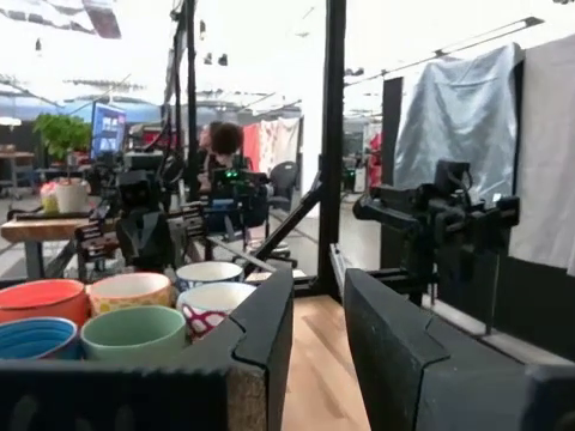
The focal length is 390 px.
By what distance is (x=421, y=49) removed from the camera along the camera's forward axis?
3.830m

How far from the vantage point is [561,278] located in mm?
2184

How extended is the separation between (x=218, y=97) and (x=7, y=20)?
8.534ft

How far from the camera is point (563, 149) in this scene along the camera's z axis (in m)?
2.060

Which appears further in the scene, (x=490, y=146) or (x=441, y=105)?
(x=441, y=105)

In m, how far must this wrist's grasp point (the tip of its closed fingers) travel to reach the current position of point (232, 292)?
0.316

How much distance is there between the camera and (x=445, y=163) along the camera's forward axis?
2.735 ft

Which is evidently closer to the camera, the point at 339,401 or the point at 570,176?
the point at 339,401

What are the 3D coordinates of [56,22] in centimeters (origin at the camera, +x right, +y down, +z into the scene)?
(-273.6, -229.4, 457.5)

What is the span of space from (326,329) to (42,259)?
147.6cm

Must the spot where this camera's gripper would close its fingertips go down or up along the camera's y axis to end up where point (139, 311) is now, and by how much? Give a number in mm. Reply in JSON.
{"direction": "down", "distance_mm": 70}

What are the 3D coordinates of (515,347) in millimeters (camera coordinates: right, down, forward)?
(1421, 825, 2389)

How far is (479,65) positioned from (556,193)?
92.5 cm

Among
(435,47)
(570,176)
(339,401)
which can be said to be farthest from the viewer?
(435,47)

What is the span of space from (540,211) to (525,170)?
0.257 metres

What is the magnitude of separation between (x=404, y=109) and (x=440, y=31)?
1.287 metres

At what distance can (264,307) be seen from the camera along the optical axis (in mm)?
78

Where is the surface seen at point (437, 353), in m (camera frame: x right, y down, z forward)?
(0.024, 0.022, 0.061)

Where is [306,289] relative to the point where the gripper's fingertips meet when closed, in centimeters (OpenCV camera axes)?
(2.9, 13.6, 71.0)

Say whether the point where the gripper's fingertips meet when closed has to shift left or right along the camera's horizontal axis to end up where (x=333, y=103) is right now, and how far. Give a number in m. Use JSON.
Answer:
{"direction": "right", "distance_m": 0.077}

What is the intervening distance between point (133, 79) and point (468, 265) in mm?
5152

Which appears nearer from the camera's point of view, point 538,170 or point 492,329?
point 538,170

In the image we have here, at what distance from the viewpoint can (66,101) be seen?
194.23 inches

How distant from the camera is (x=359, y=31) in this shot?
439.5cm

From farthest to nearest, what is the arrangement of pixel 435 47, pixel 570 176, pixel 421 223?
pixel 435 47 → pixel 570 176 → pixel 421 223

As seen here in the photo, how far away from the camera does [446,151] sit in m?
2.763

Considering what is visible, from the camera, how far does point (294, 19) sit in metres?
4.648
